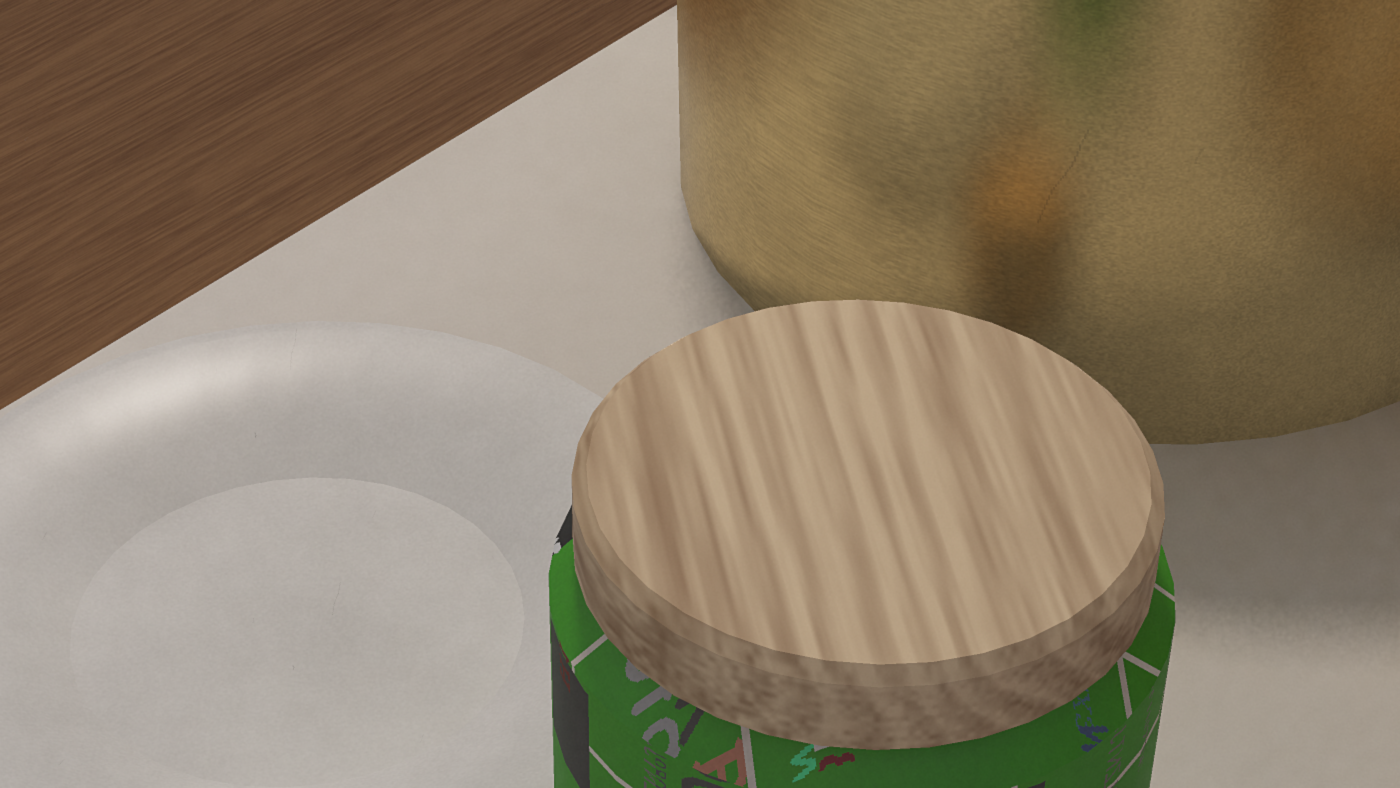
what depth is the jar at (859,564) at
No need to be exact. 38 centimetres or so.
Find the depth of the surface at (1390,117). No need to be exact. I'd estimate 54 centimetres.
Roughly how far is the surface at (735,122) from the jar at (859,564) in the actual scene? No need to be exact. 23 centimetres or so.
